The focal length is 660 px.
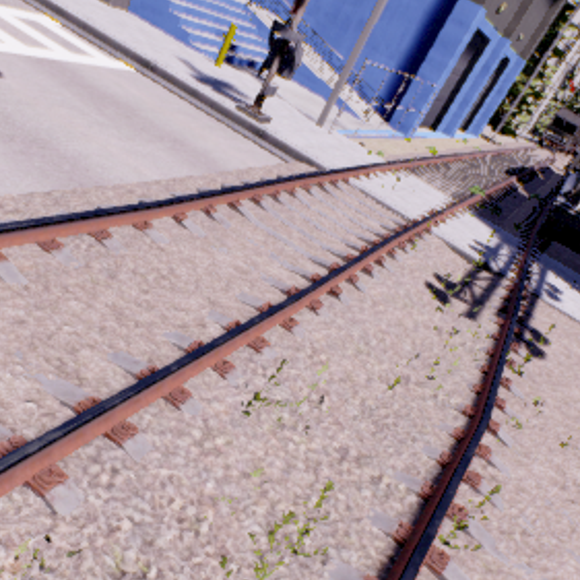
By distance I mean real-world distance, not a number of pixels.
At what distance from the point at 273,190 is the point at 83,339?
6.80 metres

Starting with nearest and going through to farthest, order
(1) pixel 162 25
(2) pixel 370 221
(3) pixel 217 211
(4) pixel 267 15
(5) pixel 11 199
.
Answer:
(5) pixel 11 199
(3) pixel 217 211
(2) pixel 370 221
(1) pixel 162 25
(4) pixel 267 15

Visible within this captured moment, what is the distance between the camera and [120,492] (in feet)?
13.0

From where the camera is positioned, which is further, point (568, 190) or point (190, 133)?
point (568, 190)

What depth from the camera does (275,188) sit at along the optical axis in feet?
38.4

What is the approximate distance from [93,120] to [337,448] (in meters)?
7.67

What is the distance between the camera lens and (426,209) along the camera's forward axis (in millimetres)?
16630

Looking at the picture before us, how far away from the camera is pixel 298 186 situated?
12683 millimetres

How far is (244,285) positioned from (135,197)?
210 centimetres

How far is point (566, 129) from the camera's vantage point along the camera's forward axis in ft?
259

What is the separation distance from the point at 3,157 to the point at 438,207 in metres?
11.9

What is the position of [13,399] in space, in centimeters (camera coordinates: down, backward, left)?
(74, -422, 187)

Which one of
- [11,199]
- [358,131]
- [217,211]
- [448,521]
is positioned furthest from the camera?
[358,131]

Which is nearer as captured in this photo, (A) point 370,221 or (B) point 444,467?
(B) point 444,467

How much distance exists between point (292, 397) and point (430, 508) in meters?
1.56

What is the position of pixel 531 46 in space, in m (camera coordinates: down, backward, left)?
(-14.42, -45.10, -14.36)

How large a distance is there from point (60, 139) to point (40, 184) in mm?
1966

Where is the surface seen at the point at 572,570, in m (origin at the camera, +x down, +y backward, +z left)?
(2.54, -5.95, -2.51)

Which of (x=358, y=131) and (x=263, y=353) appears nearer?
(x=263, y=353)

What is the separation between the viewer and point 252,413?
5553mm

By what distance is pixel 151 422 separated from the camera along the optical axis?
4.73 metres

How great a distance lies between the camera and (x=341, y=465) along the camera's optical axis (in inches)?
226

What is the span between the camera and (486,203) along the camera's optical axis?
73.7ft
